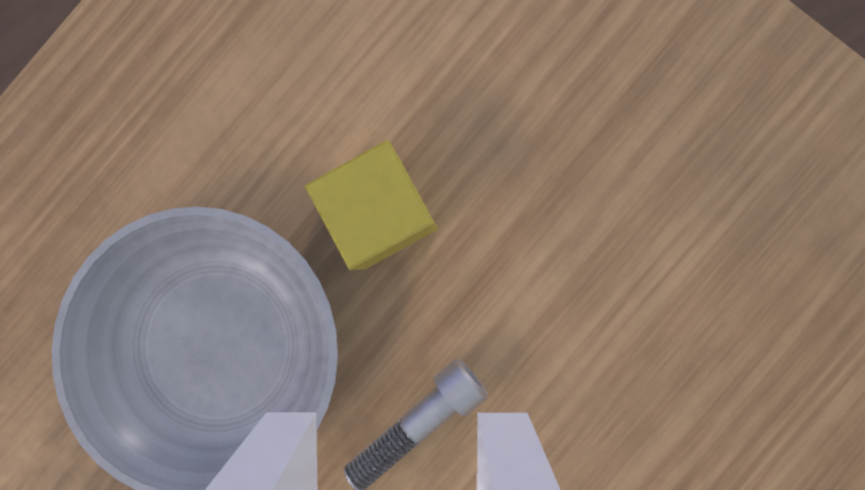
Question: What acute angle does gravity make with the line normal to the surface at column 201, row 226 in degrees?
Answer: 55

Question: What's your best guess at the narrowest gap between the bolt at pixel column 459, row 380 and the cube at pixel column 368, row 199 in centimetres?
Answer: 5

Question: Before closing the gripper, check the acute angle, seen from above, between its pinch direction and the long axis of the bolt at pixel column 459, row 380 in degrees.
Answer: 41

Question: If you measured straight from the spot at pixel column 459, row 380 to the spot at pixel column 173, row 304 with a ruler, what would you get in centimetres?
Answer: 12

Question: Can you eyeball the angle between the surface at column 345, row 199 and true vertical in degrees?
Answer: 90

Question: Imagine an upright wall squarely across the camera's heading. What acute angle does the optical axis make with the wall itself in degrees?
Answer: 4

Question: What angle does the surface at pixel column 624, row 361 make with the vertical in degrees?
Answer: 90

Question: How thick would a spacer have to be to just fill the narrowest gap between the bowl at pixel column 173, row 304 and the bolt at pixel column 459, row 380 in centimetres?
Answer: 2

